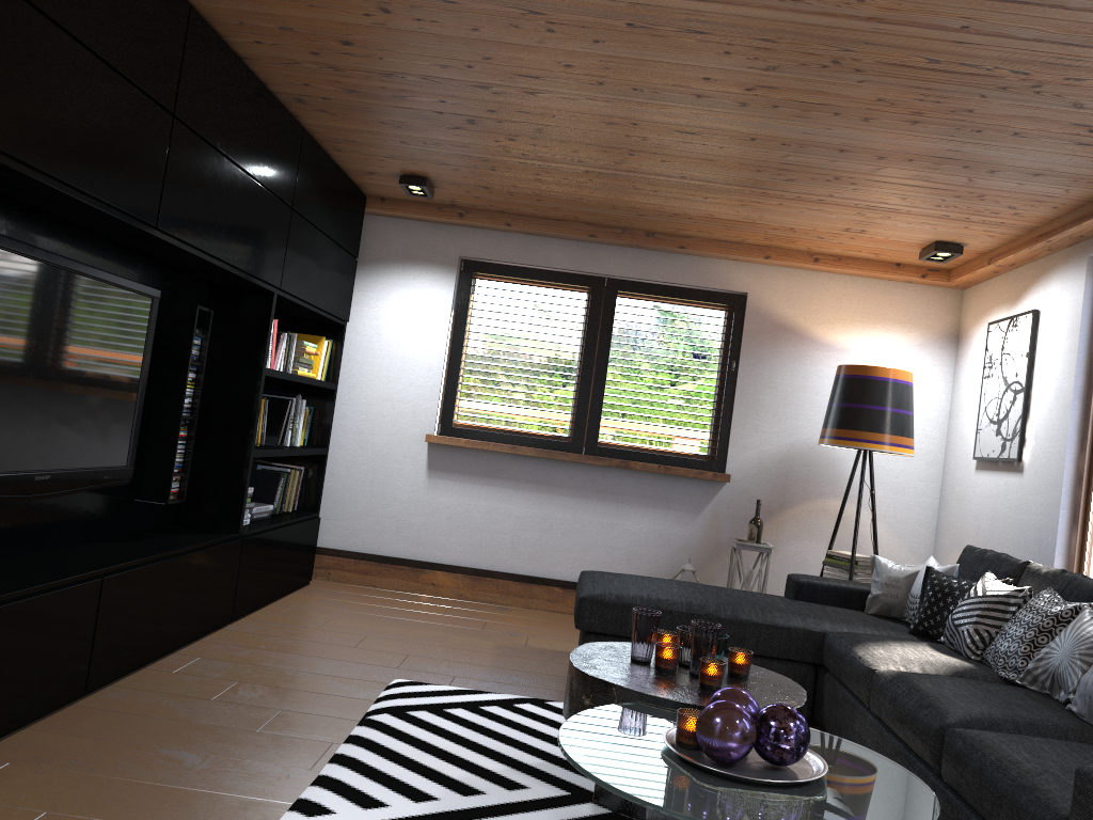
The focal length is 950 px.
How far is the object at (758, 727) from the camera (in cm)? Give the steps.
Opposite edges: (695, 726), (808, 726)
Physical size ≈ 27.6 cm
Size in pixels = 808 - 695 = 113 px
Depth = focal length * physical size / size in pixels = 950 * 27.6 / 113 = 232.0 cm
